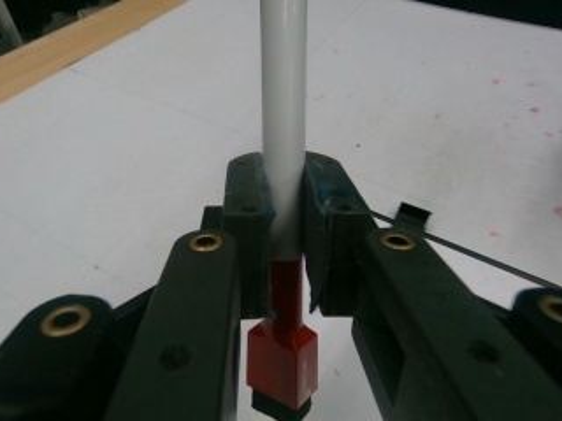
pixel 199,81 compared to pixel 74,185, nearer - pixel 74,185
greater camera distance (pixel 252,193, pixel 181,171) - pixel 181,171
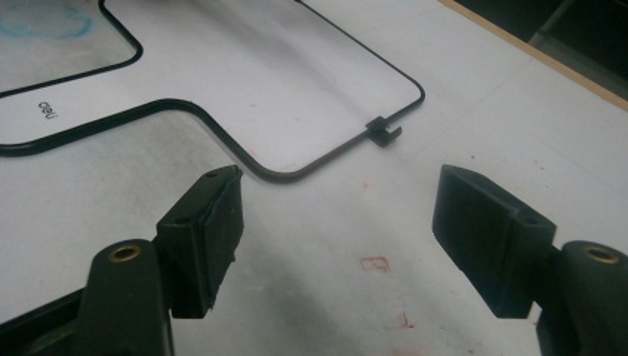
pixel 45,189 compared to pixel 262,100, nearer - pixel 45,189
greater camera distance (pixel 185,254, pixel 145,232) - pixel 145,232
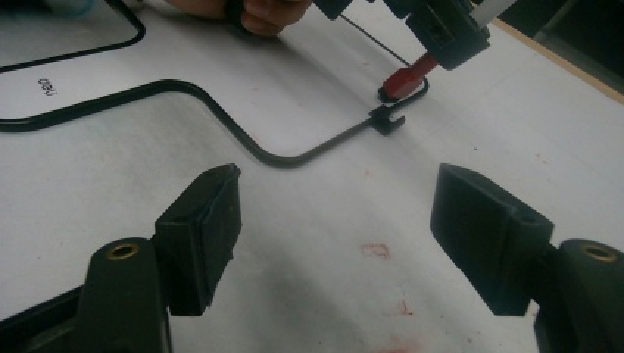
pixel 89,93 compared to pixel 239,331, nearer - pixel 239,331
greater camera distance (pixel 429,303, pixel 187,212) - pixel 429,303
